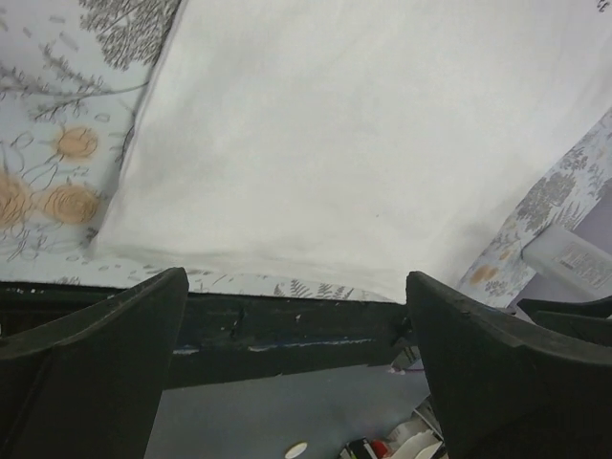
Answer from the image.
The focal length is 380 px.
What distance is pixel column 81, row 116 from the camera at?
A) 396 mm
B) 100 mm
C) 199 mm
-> C
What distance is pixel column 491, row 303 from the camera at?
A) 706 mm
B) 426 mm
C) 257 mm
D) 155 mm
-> A
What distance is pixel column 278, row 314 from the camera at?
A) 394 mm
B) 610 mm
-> A
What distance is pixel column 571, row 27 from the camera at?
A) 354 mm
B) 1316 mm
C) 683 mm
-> A
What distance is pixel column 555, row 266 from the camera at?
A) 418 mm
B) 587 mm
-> B
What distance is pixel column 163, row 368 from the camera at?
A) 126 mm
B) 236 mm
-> A
